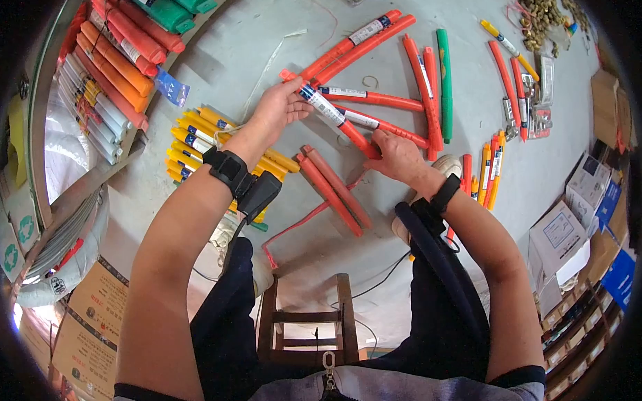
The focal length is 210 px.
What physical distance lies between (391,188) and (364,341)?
0.932m

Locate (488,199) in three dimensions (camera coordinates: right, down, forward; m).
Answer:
(0.472, -0.003, 0.463)

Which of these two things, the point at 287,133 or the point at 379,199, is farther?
the point at 379,199

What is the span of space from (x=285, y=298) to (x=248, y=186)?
1.822 ft

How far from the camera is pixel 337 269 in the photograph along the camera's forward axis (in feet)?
1.940

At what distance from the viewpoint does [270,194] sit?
25.9 centimetres

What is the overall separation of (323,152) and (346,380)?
37.0 centimetres

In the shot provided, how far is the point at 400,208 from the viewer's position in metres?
0.341

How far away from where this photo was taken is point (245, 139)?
0.240 meters

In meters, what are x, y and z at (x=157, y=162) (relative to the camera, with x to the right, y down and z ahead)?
(-0.390, -0.090, 0.393)

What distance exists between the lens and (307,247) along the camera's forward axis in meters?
0.537

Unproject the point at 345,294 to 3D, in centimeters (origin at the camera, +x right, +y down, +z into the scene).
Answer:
(6.7, 25.8, 54.4)

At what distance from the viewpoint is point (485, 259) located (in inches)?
8.60

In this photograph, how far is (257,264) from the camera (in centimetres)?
48.5

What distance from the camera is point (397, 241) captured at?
1.809 feet

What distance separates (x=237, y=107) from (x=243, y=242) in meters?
0.247

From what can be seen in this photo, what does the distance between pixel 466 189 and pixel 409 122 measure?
238 mm

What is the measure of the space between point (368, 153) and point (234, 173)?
0.230 m

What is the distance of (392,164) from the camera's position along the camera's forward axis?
31.6 centimetres
